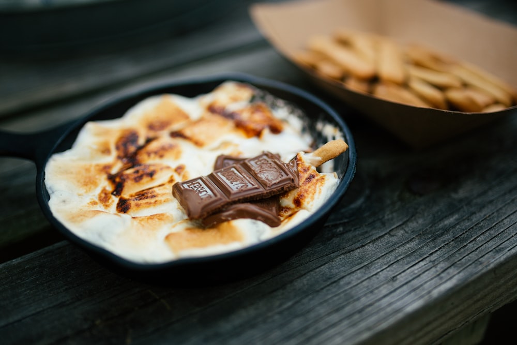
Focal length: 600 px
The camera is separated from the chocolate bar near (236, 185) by 263 mm.
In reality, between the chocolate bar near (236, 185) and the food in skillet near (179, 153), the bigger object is the food in skillet.
